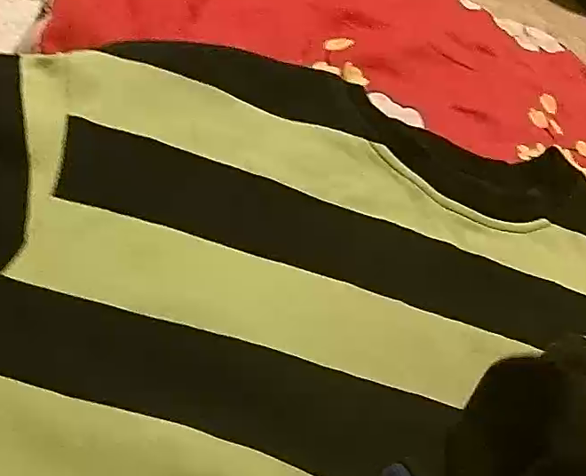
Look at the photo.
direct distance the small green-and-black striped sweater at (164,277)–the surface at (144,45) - 12.9 centimetres
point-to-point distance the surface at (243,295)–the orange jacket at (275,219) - not in view
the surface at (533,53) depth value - 43.5 centimetres
